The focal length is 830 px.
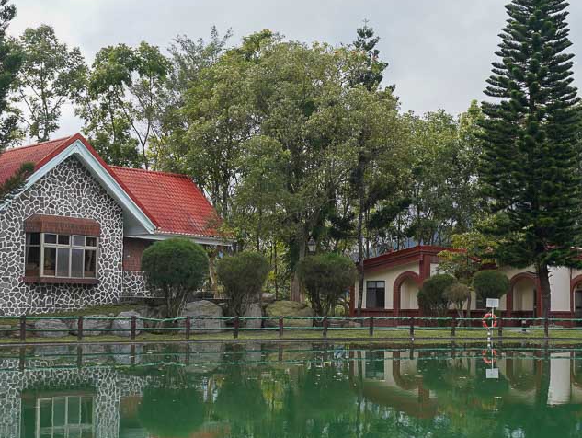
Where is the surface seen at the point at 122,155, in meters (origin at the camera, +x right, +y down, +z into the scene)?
(-7.75, -2.92, 39.11)

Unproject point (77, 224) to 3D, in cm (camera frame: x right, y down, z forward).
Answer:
(-664, 18, 2632)

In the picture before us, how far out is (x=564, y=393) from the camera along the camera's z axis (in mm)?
12633

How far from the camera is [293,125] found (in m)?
31.8

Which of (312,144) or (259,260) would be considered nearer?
(259,260)

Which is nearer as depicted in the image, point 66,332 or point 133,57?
point 66,332

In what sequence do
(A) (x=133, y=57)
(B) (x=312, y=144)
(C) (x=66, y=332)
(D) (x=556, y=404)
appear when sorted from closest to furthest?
1. (D) (x=556, y=404)
2. (C) (x=66, y=332)
3. (B) (x=312, y=144)
4. (A) (x=133, y=57)

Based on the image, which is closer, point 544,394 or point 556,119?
point 544,394

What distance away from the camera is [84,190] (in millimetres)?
26953

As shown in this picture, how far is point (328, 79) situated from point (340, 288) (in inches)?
372

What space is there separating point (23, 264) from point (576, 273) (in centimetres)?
2319

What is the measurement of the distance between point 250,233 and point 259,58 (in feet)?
29.3

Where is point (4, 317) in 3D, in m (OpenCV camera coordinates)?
(-7.05, 2.45, 20.71)

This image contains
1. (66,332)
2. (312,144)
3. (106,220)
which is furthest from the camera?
(312,144)

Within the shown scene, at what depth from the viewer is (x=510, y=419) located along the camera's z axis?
9.98 metres

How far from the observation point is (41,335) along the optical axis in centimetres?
2305

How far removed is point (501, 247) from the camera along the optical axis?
103 feet

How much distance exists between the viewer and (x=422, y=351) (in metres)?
22.9

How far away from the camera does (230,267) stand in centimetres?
2616

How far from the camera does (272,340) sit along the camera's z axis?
23806mm

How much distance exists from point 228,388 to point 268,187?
698 inches

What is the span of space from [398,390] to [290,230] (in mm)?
19626

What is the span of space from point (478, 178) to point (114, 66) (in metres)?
17.7
